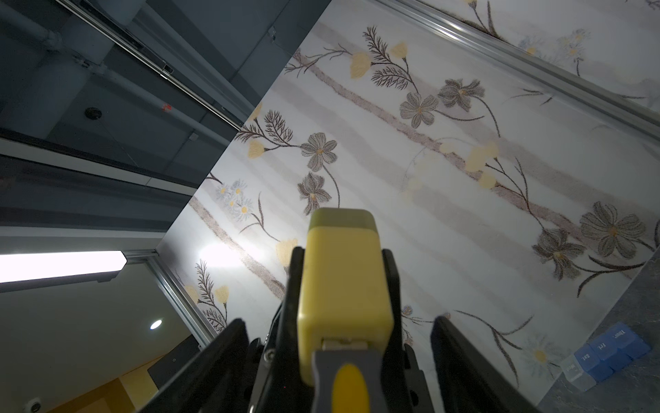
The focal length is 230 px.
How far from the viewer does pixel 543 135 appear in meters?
0.54

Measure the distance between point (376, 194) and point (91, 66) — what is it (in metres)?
1.82

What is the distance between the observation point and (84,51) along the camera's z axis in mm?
1260

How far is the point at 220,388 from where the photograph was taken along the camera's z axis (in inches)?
3.20

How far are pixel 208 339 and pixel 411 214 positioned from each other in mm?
642

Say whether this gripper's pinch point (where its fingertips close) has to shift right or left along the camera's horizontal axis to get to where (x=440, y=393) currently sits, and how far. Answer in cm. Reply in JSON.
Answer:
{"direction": "right", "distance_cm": 3.6}

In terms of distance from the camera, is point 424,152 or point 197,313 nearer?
point 424,152

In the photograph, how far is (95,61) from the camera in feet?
4.33

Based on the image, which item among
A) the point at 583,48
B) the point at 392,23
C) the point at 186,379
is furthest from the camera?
the point at 392,23

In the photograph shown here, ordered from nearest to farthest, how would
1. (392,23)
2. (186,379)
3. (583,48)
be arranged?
(186,379), (583,48), (392,23)

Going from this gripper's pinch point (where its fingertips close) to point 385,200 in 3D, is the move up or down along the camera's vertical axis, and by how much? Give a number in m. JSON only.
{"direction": "up", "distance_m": 0.051}

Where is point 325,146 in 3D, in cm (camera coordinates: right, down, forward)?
(-2.7, -14.7, 67.1)

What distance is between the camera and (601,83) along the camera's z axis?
50.1 centimetres

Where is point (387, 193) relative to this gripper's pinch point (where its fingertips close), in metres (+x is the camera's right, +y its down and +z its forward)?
(0.138, -0.069, 0.513)

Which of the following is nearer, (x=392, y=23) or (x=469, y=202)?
(x=469, y=202)

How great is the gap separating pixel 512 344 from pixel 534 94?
0.54 m

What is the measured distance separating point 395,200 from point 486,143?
0.25m

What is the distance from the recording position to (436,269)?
555mm

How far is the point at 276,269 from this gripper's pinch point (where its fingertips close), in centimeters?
60.2

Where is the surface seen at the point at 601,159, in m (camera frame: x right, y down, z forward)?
(0.580, -0.083, 0.505)

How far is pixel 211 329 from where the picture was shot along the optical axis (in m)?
0.68

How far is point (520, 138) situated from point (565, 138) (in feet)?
0.29

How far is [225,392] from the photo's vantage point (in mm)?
84

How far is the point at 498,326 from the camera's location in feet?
1.67

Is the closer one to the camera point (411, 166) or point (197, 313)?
point (411, 166)

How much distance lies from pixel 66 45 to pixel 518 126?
2.05 m

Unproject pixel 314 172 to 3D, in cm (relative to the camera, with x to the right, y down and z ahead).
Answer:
(-5.8, -7.4, 66.8)
